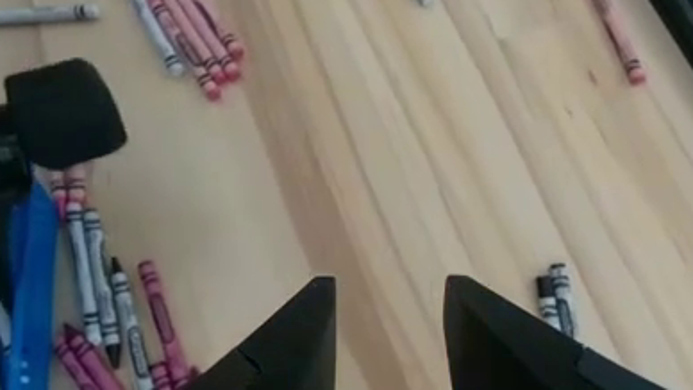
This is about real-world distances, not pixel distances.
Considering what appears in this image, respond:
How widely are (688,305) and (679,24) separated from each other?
0.18 meters

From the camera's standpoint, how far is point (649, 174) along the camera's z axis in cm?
35.4

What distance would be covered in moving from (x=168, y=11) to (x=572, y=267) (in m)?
0.30

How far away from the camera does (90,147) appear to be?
9.33 inches

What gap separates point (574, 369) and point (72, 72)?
0.23 meters

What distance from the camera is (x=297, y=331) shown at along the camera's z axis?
80 millimetres

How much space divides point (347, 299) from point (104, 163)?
0.550 feet

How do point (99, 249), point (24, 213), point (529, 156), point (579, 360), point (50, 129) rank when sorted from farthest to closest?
point (529, 156) → point (99, 249) → point (24, 213) → point (50, 129) → point (579, 360)

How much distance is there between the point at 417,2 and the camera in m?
0.39

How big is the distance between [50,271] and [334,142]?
17.7 cm

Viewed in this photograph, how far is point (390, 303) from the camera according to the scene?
0.33m

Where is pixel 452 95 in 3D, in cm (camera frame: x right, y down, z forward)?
(6.7, -6.2, 36.7)

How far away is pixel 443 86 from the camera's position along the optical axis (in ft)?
1.21

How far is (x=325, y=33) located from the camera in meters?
0.38

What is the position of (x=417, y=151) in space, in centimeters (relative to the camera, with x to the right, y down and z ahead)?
(4.3, -2.7, 35.5)

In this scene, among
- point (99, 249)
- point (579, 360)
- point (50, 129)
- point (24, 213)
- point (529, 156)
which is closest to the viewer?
point (579, 360)

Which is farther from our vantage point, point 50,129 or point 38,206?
point 38,206

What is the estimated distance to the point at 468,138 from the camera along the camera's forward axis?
359 millimetres

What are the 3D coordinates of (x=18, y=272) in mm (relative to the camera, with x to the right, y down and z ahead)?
(-158, 38, 277)

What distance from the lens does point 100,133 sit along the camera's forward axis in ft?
0.77

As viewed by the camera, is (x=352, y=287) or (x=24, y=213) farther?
(x=352, y=287)

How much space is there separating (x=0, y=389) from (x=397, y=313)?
0.708ft

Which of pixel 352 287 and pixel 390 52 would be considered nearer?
pixel 352 287
